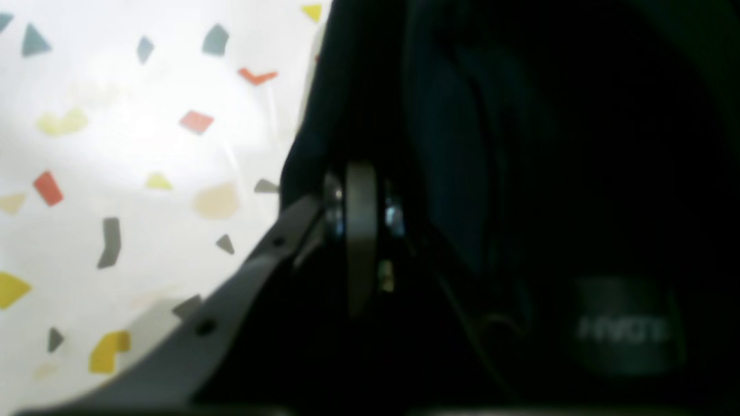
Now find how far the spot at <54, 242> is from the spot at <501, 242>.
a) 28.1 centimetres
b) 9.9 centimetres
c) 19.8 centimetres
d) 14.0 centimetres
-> d) 14.0 centimetres
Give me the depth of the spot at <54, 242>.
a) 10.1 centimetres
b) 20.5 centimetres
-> a) 10.1 centimetres
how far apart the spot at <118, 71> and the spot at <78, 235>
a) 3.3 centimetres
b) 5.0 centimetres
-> b) 5.0 centimetres
